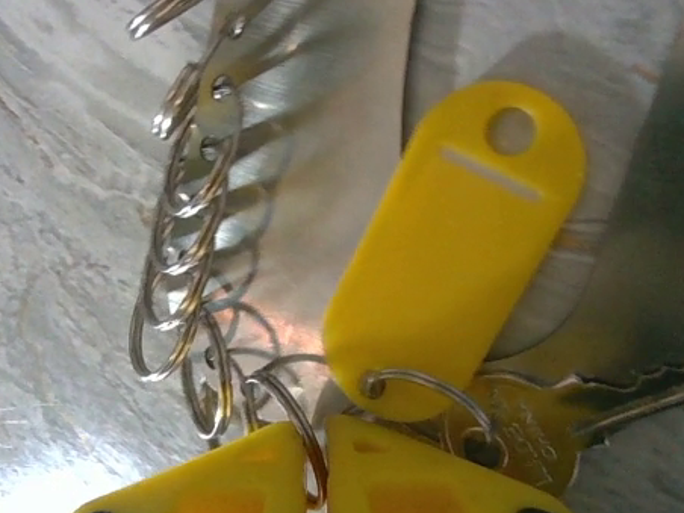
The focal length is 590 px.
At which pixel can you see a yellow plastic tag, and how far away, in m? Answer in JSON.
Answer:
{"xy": [460, 241], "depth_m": 0.079}

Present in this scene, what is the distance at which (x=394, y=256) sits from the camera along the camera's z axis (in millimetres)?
82

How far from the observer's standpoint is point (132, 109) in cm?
10.9

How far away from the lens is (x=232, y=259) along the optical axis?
0.337ft

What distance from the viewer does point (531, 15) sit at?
0.074m

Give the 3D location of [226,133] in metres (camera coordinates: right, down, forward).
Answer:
(-0.020, -0.021, 0.099)

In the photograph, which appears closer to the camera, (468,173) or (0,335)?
(468,173)

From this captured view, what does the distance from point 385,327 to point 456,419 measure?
16 millimetres

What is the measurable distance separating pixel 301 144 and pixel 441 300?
33 millimetres

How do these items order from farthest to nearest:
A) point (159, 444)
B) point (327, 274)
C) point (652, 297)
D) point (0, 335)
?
point (0, 335), point (159, 444), point (327, 274), point (652, 297)

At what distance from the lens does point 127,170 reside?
0.112 meters

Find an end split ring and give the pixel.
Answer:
(306, 442)

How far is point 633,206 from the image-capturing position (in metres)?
0.072

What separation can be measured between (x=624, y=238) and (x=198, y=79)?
0.071m

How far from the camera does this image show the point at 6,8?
0.400 feet

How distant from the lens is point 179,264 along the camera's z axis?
0.108m

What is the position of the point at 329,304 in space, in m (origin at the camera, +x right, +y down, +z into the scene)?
(-0.002, 0.007, 0.089)

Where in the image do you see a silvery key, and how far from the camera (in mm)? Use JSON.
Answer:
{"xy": [559, 413], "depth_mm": 79}

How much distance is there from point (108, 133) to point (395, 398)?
75 mm

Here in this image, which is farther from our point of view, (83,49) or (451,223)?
(83,49)
